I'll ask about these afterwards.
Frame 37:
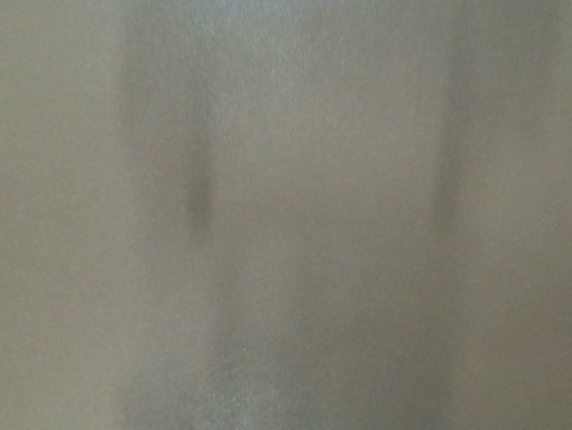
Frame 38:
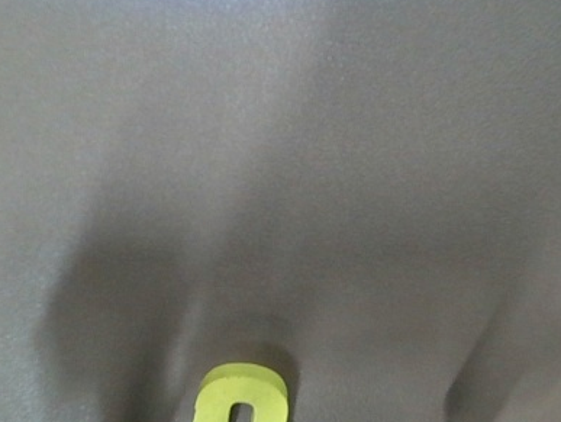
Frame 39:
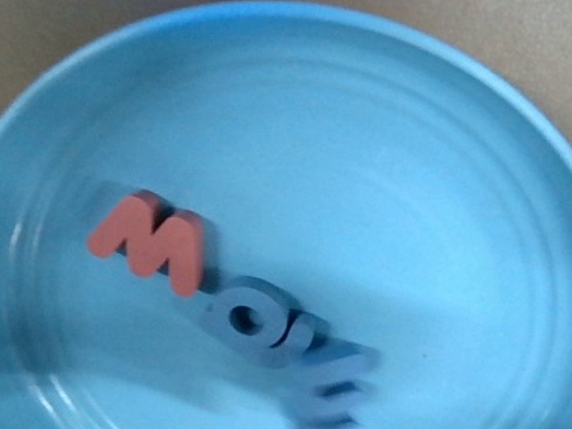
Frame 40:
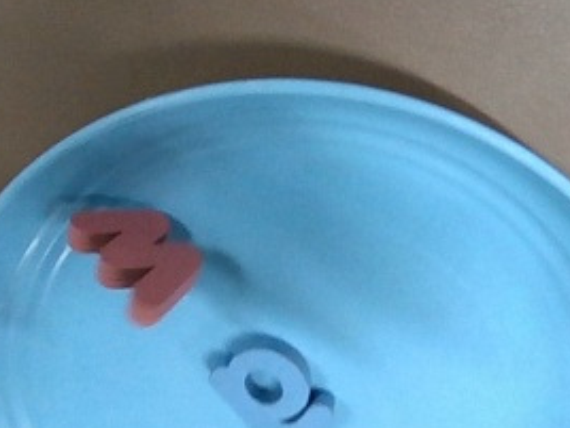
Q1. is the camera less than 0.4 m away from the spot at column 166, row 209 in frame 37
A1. yes

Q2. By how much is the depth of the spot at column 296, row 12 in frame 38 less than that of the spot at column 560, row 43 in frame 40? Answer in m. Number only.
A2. 0.061

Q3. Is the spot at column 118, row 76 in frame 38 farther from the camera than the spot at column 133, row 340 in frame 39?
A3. no

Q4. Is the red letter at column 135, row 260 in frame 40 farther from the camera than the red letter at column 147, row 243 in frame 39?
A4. yes

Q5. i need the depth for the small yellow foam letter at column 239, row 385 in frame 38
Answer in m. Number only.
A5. 0.133

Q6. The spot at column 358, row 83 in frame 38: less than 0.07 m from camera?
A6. no

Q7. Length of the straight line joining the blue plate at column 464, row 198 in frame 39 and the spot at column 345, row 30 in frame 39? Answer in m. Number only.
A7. 0.058

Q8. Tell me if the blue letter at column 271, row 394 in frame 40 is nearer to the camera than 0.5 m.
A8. yes

